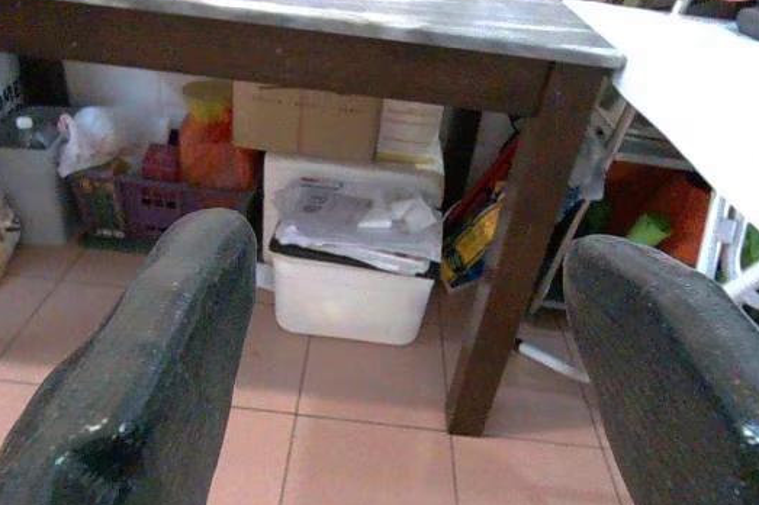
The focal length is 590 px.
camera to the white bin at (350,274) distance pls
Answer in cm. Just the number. 107.5
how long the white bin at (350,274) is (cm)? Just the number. 29.0
